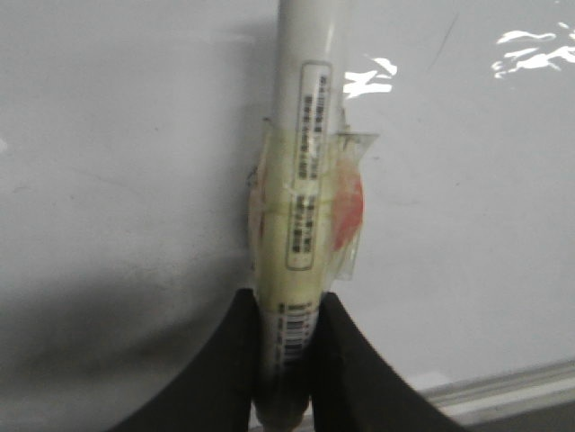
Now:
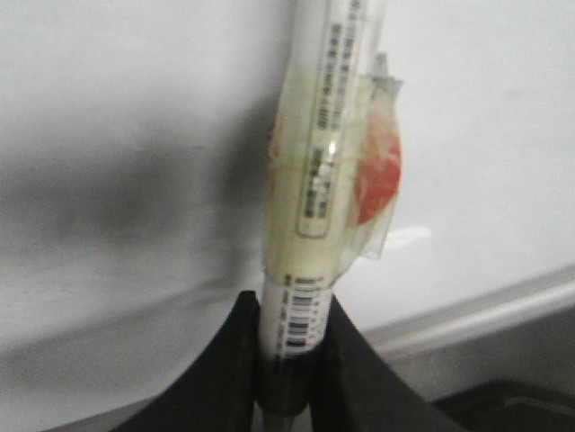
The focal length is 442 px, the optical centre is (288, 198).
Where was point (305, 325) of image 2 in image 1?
moved
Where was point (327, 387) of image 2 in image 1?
on the gripper
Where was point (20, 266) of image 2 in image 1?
[204, 238]
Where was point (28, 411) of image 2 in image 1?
hidden
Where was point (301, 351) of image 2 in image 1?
moved
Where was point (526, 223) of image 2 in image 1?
out of view
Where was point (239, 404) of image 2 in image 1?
on the gripper
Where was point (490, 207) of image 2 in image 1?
out of view
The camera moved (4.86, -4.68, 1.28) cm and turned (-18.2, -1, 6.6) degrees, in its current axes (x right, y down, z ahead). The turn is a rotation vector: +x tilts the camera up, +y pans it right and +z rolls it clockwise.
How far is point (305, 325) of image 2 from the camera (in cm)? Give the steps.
Same point in image 1: it moved, so can't triangulate
Depth ~ 8.5 cm
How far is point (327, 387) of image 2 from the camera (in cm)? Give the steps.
Same point in image 1: it moves with the camera, so can't triangulate
Depth ~ 8.4 cm
